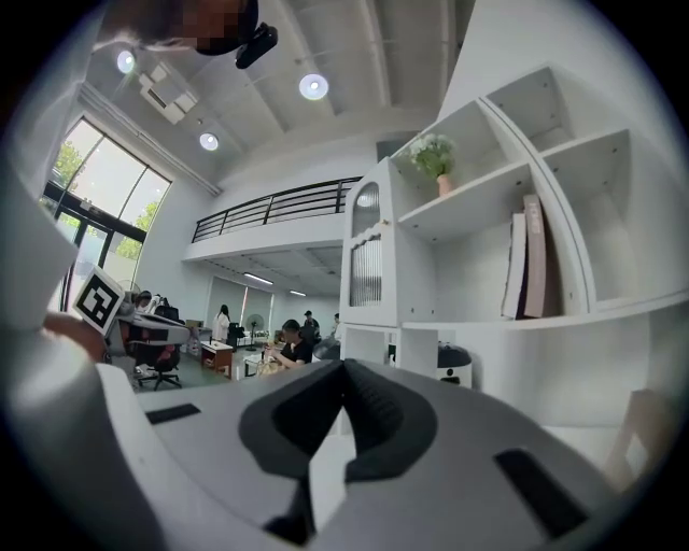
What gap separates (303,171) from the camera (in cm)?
310.3

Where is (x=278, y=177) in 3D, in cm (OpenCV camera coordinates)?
(-154.8, -235.3, 324.8)

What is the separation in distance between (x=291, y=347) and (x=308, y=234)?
162.8 cm

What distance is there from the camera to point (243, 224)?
10.381 feet

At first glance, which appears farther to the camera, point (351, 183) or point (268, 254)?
point (268, 254)

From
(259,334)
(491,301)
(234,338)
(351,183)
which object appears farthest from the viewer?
(259,334)

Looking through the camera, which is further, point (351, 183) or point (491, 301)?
point (351, 183)

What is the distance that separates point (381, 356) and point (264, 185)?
4.207 m

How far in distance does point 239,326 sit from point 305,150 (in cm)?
606.0

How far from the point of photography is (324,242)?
2.405 meters

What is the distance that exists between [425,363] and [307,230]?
2386mm

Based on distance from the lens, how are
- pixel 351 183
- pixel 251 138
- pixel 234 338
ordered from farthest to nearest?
1. pixel 234 338
2. pixel 251 138
3. pixel 351 183

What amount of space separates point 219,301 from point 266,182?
423.2cm

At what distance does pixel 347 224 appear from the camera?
728 mm

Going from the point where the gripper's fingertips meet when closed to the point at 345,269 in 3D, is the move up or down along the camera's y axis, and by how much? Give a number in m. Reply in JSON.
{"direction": "up", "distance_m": 0.090}

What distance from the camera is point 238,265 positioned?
13.800 ft

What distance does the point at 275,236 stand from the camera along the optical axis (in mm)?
2612

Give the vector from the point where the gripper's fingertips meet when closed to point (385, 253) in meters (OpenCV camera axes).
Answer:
(0.132, -0.130, 0.378)

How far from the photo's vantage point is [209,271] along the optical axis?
4407 mm

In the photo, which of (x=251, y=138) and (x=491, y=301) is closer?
(x=491, y=301)

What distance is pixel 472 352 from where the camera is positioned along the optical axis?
107.9 cm

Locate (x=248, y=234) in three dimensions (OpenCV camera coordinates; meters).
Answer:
(-1.884, -0.864, 2.824)

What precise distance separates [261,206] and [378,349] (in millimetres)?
3647

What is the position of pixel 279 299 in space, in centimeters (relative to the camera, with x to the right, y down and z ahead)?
(-273.9, 88.7, 645.7)

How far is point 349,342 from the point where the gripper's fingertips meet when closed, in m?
0.548

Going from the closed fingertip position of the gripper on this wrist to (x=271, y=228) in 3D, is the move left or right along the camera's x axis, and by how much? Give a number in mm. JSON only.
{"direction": "left", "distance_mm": 1293}

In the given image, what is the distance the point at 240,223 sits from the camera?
320.1 cm
